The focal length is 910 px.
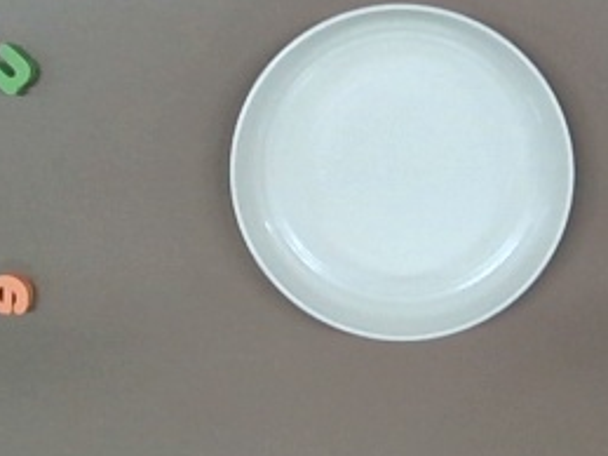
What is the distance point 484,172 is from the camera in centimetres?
53.3

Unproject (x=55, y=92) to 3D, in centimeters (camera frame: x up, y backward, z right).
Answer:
(8.1, -56.5, -14.5)

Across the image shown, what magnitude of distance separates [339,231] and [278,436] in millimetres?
145

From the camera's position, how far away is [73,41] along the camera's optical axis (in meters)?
0.56

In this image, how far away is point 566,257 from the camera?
54.2cm

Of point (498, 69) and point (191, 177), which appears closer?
point (498, 69)

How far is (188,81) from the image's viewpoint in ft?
1.81

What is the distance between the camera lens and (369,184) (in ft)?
1.79

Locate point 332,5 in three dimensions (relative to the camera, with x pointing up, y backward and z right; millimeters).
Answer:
(129, -526, 17)

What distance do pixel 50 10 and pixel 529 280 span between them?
1.057ft

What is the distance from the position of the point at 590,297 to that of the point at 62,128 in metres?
0.34

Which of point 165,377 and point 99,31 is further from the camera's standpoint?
point 165,377

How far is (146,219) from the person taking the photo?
57.7 centimetres

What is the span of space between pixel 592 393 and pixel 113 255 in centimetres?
31.2

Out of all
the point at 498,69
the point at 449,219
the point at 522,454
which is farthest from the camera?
the point at 522,454

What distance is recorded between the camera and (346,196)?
549 millimetres

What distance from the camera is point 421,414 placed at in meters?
0.58

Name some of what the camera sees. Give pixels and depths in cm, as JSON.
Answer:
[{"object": "beige plate", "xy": [402, 170], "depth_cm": 54.0}]
